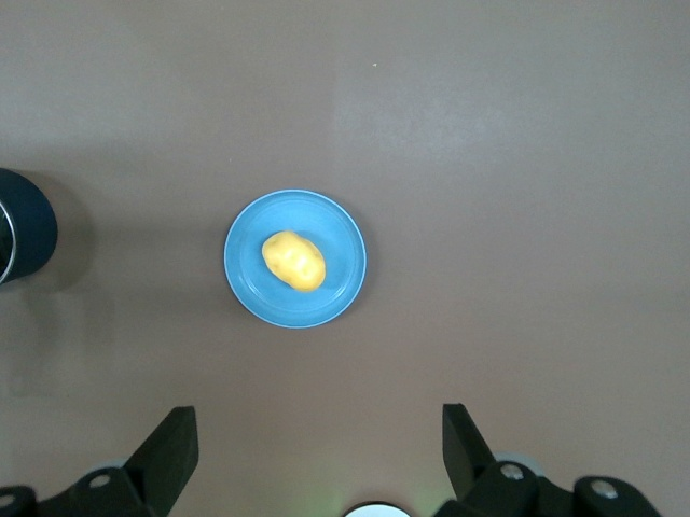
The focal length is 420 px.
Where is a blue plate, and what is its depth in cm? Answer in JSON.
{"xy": [305, 212], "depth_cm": 57.3}
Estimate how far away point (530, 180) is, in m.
0.569
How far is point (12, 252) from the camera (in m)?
0.511
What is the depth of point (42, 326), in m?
0.625
